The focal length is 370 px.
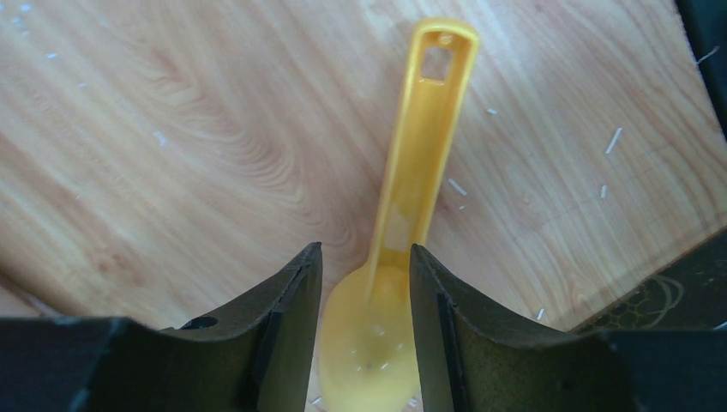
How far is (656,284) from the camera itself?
0.576 ft

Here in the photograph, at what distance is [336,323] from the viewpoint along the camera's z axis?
0.610ft

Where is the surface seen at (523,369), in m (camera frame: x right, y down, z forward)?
(0.020, 0.021, 0.047)

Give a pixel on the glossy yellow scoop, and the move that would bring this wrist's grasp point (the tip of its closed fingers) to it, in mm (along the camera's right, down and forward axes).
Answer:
[420, 154], offset (23, -40, 7)

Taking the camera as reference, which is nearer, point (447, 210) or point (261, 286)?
point (261, 286)

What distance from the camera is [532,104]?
0.15 m

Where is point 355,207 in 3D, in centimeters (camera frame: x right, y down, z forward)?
(-0.7, -0.1, 17.6)

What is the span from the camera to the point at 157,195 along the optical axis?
179 millimetres

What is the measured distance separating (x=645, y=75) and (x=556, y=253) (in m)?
0.09

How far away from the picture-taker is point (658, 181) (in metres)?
0.16

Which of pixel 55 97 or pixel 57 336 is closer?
pixel 57 336

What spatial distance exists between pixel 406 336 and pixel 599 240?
10.4cm

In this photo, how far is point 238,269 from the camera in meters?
0.19

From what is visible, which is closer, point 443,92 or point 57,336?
point 57,336

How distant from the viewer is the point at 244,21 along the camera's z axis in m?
0.15

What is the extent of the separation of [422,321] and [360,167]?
79 mm

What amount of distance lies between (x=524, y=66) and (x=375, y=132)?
0.215 feet

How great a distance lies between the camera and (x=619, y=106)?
15.2cm
